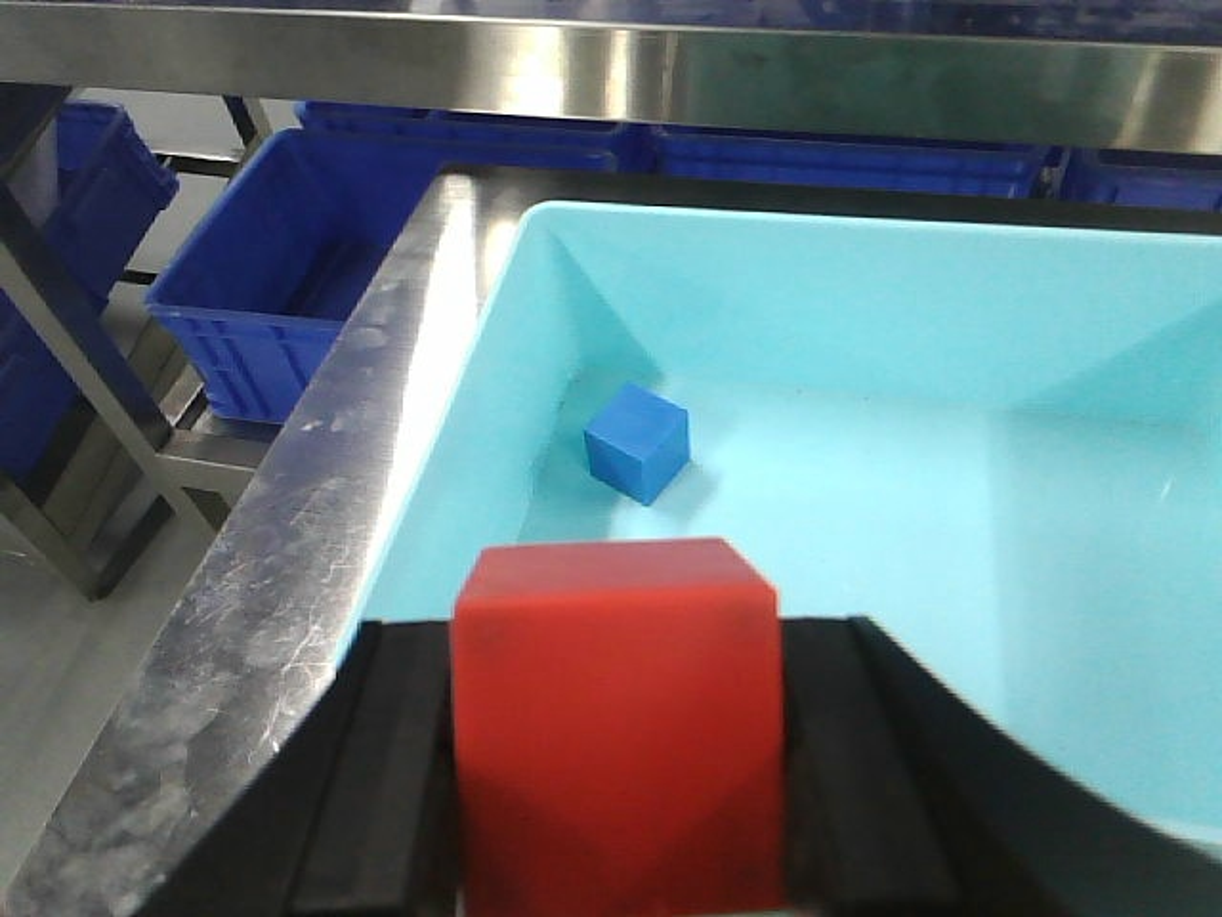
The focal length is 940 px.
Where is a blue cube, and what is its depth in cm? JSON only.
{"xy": [638, 449], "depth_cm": 40.0}
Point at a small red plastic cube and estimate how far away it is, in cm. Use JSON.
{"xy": [617, 663], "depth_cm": 9.4}
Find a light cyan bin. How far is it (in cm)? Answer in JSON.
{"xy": [957, 425], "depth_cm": 43.5}
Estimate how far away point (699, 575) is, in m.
0.099
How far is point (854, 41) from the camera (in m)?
0.485
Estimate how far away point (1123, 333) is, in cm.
39.7
